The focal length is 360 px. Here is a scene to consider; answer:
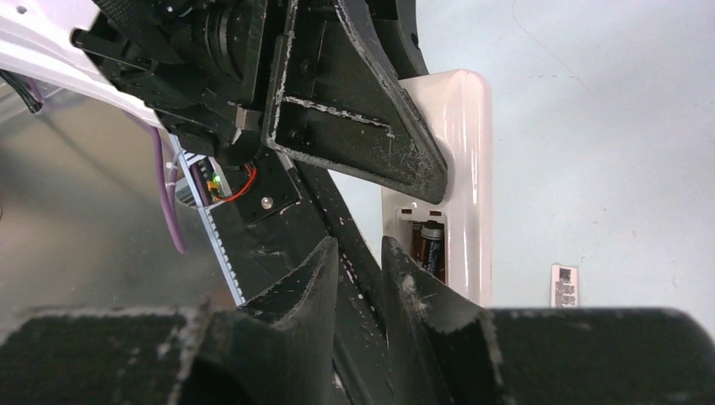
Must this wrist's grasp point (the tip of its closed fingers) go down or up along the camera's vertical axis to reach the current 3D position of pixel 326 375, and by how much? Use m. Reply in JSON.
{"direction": "down", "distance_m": 0.025}

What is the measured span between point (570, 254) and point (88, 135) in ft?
2.085

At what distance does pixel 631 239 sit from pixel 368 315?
0.281 meters

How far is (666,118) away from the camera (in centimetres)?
39.4

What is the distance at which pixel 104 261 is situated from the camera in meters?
0.447

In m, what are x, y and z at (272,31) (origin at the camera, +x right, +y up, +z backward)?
(-0.039, 0.076, -0.159)

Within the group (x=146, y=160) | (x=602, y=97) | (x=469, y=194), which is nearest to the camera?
(x=469, y=194)

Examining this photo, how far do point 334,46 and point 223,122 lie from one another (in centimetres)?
21.7

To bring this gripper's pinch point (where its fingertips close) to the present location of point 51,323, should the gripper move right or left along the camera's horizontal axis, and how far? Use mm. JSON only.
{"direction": "left", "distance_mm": 29}

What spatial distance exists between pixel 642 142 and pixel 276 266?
0.427m

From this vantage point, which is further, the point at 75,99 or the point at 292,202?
the point at 75,99

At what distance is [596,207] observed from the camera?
37.9 cm

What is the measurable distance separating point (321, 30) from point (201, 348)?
0.151 meters

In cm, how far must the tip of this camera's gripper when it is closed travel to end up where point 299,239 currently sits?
27.7

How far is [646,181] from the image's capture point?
0.379 metres

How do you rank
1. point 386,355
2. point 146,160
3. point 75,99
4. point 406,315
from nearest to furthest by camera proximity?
1. point 406,315
2. point 386,355
3. point 146,160
4. point 75,99

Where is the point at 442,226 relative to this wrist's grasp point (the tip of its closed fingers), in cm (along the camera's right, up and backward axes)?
(3.5, 0.8, -0.3)

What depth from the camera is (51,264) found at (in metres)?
0.458

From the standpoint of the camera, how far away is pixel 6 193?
50.3 cm

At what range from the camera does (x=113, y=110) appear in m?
0.517

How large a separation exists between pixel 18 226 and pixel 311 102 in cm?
55.5

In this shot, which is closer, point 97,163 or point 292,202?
point 292,202

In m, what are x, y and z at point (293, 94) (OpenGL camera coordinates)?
(-0.029, 0.048, -0.159)

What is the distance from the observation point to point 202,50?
8.43 inches

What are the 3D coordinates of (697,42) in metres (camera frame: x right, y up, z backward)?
(0.388, 0.185, -0.414)

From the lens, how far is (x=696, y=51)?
1.348 feet

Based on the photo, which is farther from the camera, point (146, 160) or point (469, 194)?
point (146, 160)
